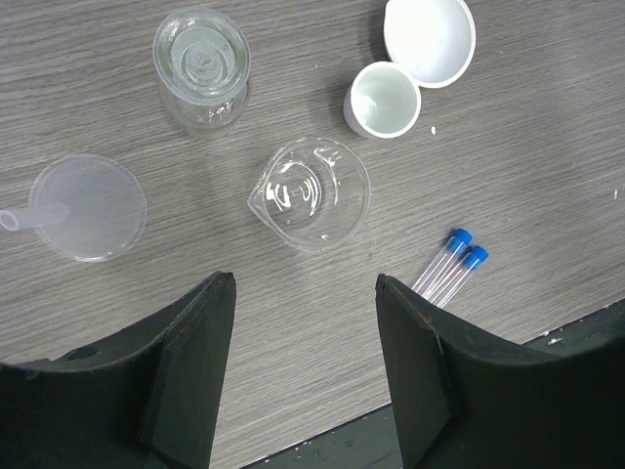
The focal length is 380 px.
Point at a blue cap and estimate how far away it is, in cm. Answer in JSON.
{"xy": [476, 256], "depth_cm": 28.6}
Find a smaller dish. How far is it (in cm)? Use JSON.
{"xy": [428, 33], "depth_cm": 25.7}
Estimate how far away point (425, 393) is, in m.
0.088
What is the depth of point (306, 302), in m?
0.267
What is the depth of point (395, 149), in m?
0.272
